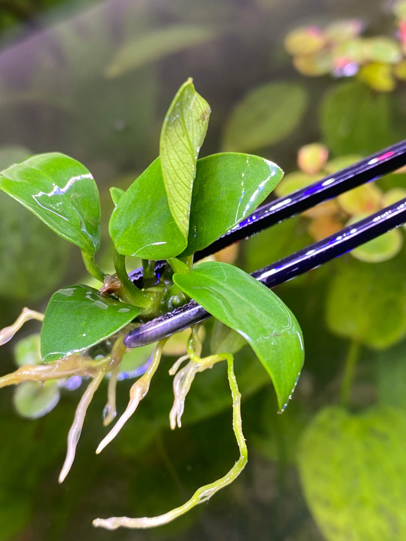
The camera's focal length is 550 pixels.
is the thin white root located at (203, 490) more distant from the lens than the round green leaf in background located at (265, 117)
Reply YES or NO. NO
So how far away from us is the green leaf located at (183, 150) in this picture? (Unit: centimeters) 6.8
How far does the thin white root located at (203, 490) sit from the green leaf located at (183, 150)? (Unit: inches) 1.9
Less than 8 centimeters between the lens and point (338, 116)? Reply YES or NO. NO
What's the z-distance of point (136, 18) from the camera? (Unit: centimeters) 16.4
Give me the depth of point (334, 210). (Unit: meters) 0.117
